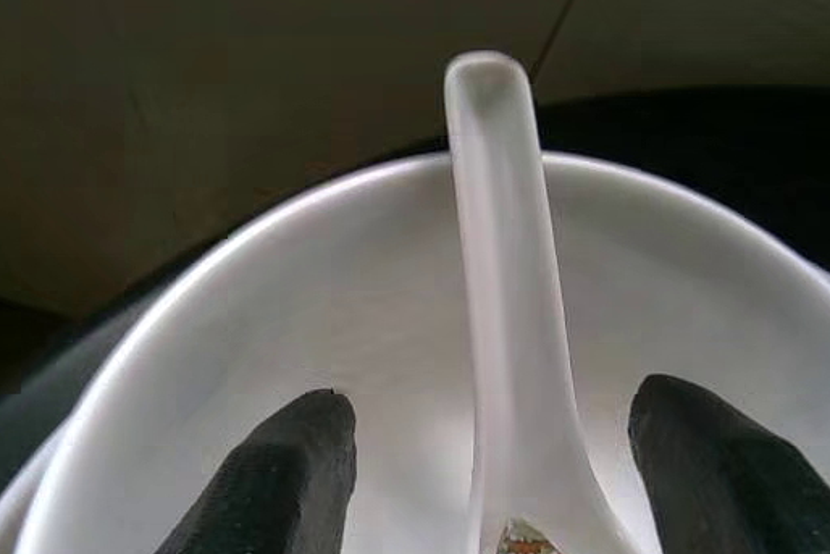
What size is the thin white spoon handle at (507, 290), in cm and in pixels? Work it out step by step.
Actual size ≈ 7.8 cm
Endpoints: (474, 53), (533, 467)
Size in pixels = √((533 - 474)² + (467 - 53)²) = 418 px
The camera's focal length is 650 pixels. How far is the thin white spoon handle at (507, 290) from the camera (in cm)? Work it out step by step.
Distance = focal length · actual size / size in pixels = 650 · 7.8 / 418 = 12.1 cm
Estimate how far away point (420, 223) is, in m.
0.129
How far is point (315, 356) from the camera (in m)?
0.134
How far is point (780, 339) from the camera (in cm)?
13.2
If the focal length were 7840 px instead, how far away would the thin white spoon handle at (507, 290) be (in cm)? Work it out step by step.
Distance = focal length · actual size / size in pixels = 7840 · 7.8 / 418 = 146.3 cm
